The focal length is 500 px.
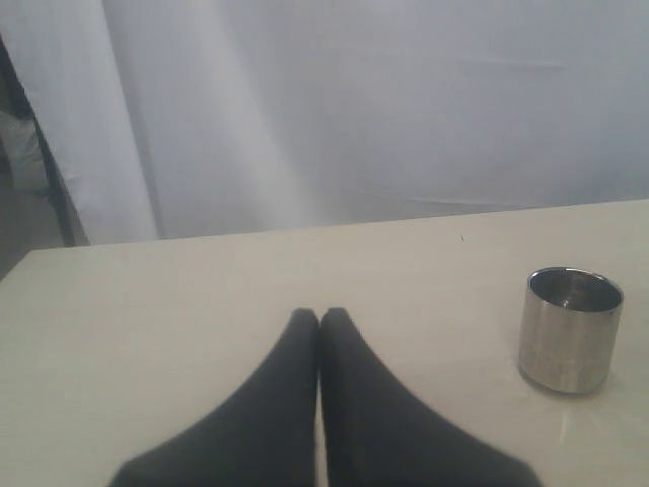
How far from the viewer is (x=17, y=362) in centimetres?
47.0

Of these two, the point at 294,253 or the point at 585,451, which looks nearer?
the point at 585,451

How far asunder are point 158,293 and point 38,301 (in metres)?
0.134

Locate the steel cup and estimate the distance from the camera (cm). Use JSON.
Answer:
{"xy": [571, 330], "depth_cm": 36.3}

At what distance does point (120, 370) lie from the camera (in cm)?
45.5

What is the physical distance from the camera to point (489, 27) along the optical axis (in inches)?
31.52

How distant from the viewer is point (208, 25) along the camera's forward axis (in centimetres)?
75.2

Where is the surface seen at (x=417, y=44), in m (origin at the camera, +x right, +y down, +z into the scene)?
(0.150, -0.282, 0.800)

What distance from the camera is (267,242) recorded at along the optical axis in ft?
2.277

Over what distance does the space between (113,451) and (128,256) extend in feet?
1.136

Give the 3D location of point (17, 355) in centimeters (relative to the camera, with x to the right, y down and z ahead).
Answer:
(-29.0, 12.8, 48.0)

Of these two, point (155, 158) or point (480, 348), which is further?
point (155, 158)

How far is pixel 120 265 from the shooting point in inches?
25.54

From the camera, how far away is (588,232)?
660 millimetres

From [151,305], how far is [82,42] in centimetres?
42.7

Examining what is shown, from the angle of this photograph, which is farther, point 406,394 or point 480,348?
point 480,348

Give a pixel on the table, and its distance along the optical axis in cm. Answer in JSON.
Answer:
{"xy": [203, 294], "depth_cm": 57.3}

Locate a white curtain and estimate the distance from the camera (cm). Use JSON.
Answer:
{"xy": [354, 100], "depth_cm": 82.8}

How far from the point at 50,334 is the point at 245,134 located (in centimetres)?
43.6

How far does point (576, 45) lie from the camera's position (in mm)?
827
